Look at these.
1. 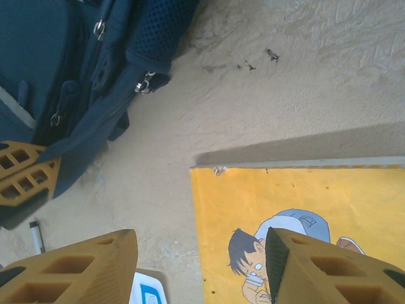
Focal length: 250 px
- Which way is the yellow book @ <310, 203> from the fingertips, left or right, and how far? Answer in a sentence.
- Measured sideways from the fingers, the position of the yellow book @ <310, 203> is 6.5 centimetres to the right.
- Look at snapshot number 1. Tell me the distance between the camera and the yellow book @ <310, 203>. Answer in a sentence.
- The camera sees the yellow book @ <310, 203> at a depth of 15.0 centimetres.
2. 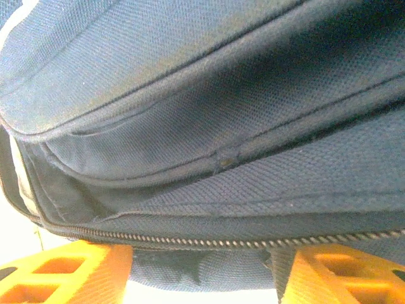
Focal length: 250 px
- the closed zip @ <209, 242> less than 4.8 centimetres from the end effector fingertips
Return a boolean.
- True
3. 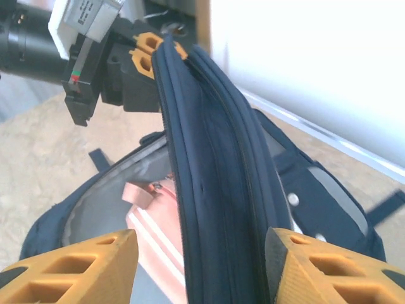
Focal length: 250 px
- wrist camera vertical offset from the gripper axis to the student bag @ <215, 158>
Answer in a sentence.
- In the gripper's frame, the student bag @ <215, 158> sits relative to its pointing line, up or down, at 0.6 centimetres up.
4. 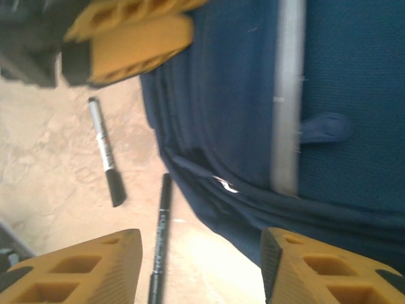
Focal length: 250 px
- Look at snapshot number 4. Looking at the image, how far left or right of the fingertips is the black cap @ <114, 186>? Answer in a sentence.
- The off-center distance of the black cap @ <114, 186> from the gripper centerline is 9.8 centimetres to the left.
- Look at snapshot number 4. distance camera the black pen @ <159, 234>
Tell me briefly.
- The black pen @ <159, 234> sits 24.1 centimetres from the camera.
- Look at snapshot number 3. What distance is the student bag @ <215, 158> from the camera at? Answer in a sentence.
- The distance from the camera to the student bag @ <215, 158> is 13.8 centimetres.
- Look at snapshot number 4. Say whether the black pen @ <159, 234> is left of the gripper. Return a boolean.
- True
